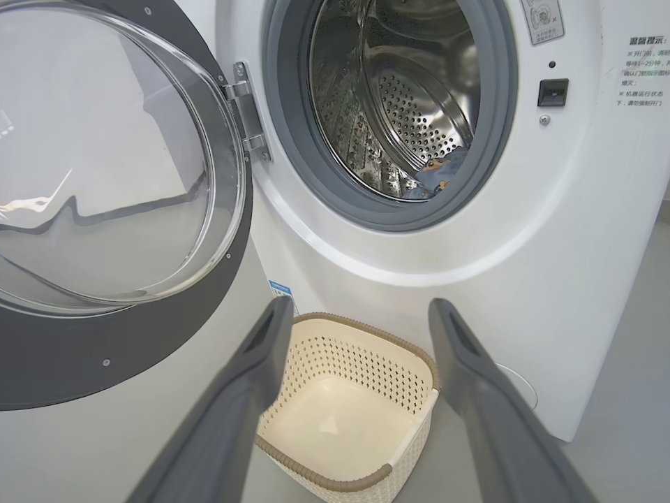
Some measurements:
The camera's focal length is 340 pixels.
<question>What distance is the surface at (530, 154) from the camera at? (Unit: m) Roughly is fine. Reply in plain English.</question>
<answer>The camera is separated from the surface at (530, 154) by 0.30 m.</answer>
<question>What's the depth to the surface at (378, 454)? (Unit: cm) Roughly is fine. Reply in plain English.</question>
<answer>Looking through the camera, the surface at (378, 454) is about 49 cm away.</answer>
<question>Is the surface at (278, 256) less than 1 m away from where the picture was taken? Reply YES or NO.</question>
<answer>YES</answer>
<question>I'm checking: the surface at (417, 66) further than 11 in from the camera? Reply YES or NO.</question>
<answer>YES</answer>
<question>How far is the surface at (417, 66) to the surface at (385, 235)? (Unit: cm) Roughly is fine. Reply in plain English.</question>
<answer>The 3D distance between the surface at (417, 66) and the surface at (385, 235) comes to 36 cm.</answer>
